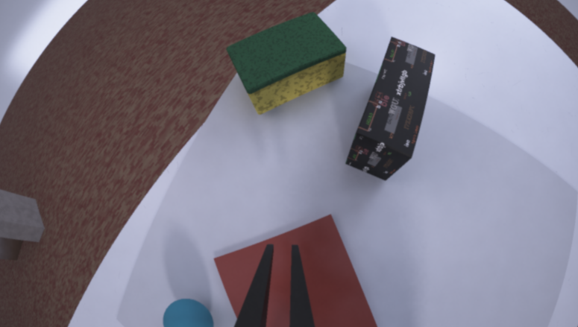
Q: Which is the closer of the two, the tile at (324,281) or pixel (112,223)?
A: The tile at (324,281) is in front.
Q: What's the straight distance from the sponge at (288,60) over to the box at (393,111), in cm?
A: They're about 9.0cm apart.
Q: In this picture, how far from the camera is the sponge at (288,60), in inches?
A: Looks like 7.0in.
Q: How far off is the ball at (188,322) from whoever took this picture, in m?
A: Roughly 0.135m.
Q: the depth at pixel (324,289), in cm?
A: It's 16.2cm away.
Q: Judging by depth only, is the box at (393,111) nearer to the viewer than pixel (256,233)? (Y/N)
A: Y
